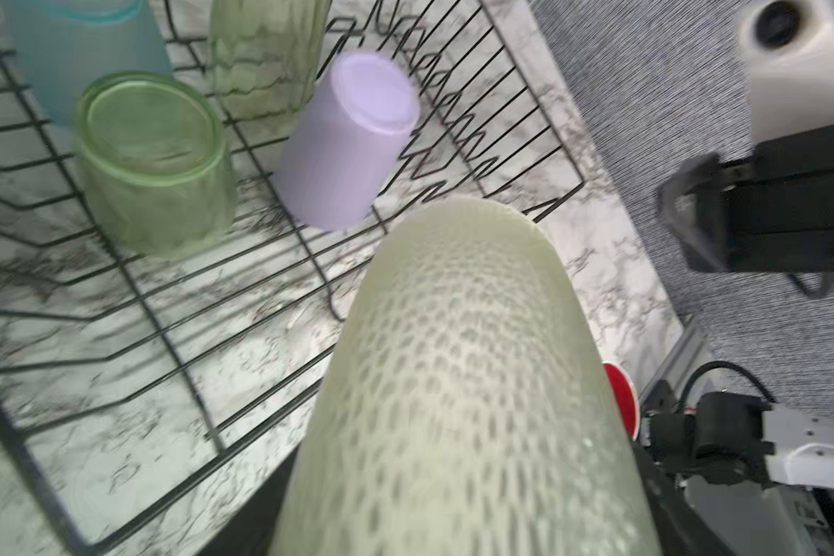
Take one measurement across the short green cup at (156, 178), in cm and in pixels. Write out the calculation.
Physical span ≈ 11.3 cm
Opposite edges: (133, 72), (175, 260)
Span in the image = √((175 − 133)² + (260 − 72)²) = 193 px
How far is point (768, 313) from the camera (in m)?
0.637
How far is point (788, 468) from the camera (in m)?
0.368
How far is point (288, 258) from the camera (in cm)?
31.8
